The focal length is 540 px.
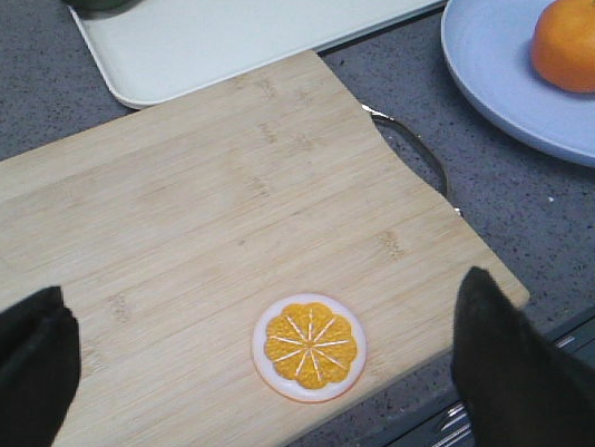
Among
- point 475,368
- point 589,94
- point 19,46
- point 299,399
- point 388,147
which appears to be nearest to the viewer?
point 475,368

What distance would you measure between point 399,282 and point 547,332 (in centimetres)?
8.4

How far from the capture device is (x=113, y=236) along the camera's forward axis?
32.0 centimetres

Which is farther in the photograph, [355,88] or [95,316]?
[355,88]

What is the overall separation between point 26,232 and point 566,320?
0.312m

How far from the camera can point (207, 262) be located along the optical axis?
1.018ft

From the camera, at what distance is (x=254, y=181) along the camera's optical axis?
1.128ft

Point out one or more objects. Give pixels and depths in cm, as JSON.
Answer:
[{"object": "orange", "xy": [585, 39], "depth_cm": 36.4}, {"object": "plate", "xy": [485, 70], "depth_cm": 42.0}]

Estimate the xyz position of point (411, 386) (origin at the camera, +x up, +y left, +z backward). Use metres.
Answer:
(-0.084, -0.059, -0.287)

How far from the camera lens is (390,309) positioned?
0.295 m

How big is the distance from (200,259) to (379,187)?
118 mm

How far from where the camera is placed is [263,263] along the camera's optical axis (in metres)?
0.310

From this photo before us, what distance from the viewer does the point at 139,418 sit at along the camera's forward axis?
263mm

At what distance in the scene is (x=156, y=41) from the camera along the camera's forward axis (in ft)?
1.447

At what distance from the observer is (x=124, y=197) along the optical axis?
1.101 ft

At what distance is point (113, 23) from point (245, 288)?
28.4 cm

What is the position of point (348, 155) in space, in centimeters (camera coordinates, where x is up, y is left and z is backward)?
(4.4, -3.3, -35.6)

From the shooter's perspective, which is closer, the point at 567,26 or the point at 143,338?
the point at 143,338
